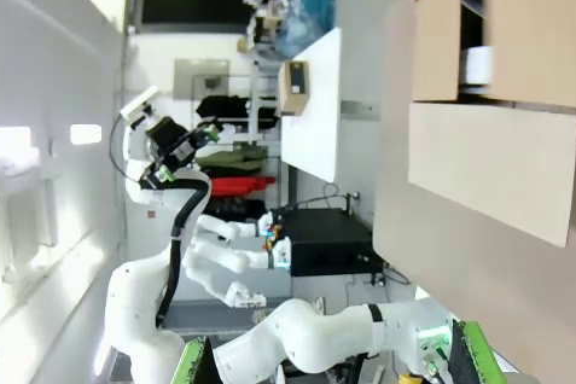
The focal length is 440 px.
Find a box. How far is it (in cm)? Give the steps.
Pixel: (294, 73)
Endpoints: (293, 60), (293, 115)
Size in pixels = 115 - 60 = 55 px
Physical size ≈ 26.2 cm
Distance from the camera = focal length * physical size / size in pixels = 440 * 26.2 / 55 = 209.6 cm
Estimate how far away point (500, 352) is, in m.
0.609
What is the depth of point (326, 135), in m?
1.717
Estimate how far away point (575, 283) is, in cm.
46.3
